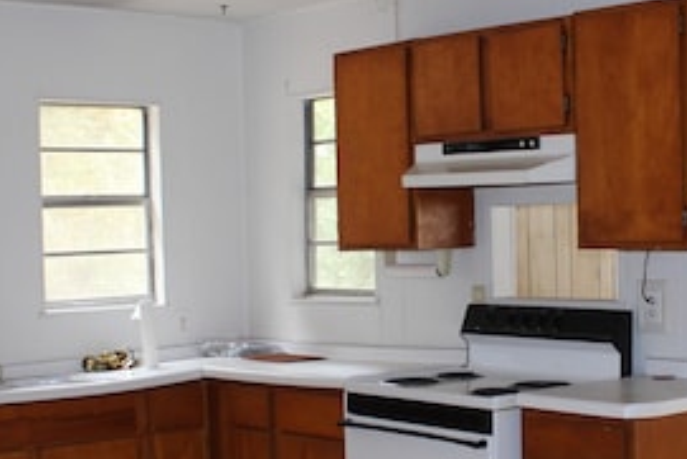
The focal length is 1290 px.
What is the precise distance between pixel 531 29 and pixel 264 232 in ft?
6.99

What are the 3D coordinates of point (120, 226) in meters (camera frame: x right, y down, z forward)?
(-0.98, -0.01, 5.88)

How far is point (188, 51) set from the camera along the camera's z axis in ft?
19.8

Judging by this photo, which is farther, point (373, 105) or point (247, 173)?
point (247, 173)

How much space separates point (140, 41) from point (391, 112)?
1.47 m

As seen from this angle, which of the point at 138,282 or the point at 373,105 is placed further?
the point at 138,282

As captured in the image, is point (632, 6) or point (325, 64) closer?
point (632, 6)

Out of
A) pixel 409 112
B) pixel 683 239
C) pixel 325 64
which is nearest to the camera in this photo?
pixel 683 239

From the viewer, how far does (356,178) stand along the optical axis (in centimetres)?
508

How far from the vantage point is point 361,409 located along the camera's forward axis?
176 inches

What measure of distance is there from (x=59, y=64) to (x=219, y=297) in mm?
1266

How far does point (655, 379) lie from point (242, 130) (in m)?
2.63

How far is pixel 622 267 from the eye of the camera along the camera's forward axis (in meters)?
4.48

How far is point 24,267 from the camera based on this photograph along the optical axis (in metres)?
5.50

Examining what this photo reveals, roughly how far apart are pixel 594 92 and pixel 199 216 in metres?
2.43

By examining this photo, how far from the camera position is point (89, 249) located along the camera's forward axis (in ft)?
18.9

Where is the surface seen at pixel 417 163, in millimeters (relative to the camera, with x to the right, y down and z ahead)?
(277, -246, 4840)

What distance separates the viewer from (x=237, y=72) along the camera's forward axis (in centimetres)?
619

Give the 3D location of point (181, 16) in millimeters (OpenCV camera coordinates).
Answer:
(-719, -955, 5993)

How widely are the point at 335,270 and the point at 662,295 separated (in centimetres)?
190

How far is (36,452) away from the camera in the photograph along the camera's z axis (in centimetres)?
488

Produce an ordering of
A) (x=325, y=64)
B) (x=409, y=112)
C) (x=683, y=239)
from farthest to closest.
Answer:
(x=325, y=64), (x=409, y=112), (x=683, y=239)

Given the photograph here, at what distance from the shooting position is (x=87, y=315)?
18.5ft
